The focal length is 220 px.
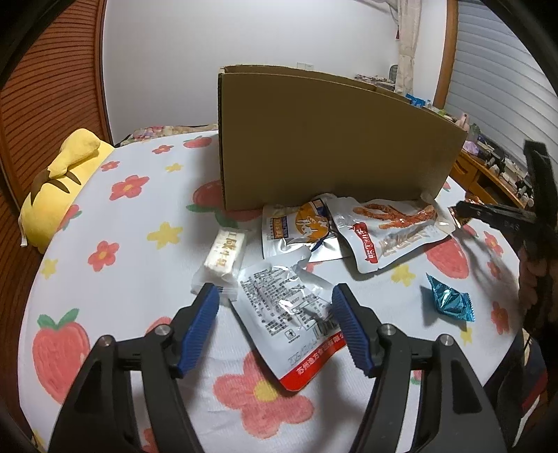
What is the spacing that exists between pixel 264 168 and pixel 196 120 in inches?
78.89

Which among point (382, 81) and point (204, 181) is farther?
point (382, 81)

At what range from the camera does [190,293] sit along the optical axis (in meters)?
0.134

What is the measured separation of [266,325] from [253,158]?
0.120m

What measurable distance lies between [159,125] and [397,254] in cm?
218.2

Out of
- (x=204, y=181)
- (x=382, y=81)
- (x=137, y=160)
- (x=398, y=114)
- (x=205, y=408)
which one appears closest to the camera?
(x=205, y=408)

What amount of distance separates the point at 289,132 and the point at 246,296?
0.120 meters

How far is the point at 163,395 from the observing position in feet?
0.139

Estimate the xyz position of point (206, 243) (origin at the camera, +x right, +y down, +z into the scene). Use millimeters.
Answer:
(-58, 9, 167)

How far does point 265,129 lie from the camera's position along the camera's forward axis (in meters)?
0.143

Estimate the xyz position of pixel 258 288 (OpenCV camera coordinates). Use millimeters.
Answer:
(-12, 36, 133)

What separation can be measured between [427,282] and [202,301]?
0.603 feet

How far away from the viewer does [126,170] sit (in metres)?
0.240

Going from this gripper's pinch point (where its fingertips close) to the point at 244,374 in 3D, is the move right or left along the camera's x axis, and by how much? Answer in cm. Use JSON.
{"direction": "left", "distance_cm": 1.9}

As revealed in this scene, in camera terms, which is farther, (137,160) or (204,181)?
(137,160)

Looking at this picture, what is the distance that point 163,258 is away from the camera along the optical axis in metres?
0.151

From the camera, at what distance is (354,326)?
0.270 ft

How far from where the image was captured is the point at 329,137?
0.158 meters

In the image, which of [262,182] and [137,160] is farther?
[137,160]

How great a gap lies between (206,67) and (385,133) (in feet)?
6.435

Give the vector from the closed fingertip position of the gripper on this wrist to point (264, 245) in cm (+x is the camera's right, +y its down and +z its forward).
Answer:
(-1.0, -2.4, 3.8)

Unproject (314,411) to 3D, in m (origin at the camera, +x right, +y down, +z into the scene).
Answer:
(0.021, 0.101, 0.087)

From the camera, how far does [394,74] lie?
1.553m

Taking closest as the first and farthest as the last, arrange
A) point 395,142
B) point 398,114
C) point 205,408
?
point 205,408
point 398,114
point 395,142

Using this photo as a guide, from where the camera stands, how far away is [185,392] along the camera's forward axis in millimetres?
87

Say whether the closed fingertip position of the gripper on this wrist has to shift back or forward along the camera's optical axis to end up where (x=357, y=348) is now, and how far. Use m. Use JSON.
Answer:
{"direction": "back", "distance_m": 0.055}

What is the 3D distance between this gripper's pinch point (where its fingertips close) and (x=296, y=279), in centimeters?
1.3
